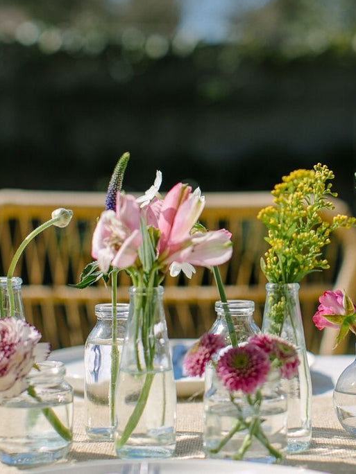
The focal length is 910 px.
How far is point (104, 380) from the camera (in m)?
0.907
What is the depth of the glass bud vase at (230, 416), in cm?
83.0
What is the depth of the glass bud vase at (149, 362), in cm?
84.6
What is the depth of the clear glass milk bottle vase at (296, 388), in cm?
91.8
